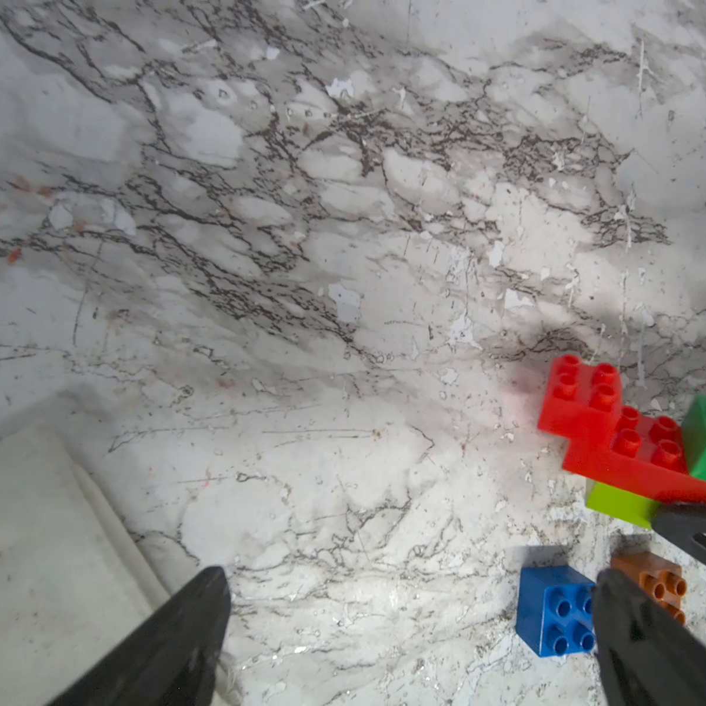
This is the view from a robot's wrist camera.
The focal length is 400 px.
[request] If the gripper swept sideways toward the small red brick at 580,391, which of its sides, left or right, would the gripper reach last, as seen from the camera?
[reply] right
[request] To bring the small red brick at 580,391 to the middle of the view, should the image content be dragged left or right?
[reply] left
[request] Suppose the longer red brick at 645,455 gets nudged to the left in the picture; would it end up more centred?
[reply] yes
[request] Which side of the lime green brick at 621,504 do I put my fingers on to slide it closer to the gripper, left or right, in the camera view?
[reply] right
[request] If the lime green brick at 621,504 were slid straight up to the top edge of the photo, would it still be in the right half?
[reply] yes
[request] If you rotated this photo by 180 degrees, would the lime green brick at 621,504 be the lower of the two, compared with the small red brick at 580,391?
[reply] no
